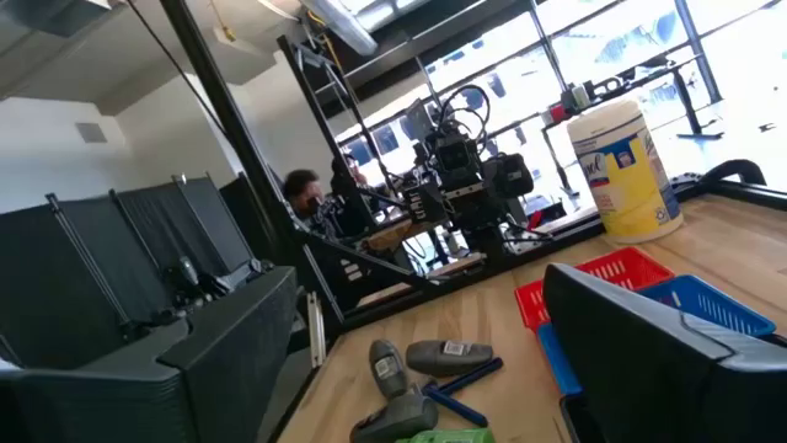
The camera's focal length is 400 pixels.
Q1. how do i move the hand so it points straight at the blue basket near (686, 294), left/right and up/down
I need it in m. Number only. Positive means right and down.
A1. [0.271, 0.144]

Q2. How far does the TCP still need to travel forward to reach the level of the blue basket near (686, 294) in m? Number only.
A2. 0.236

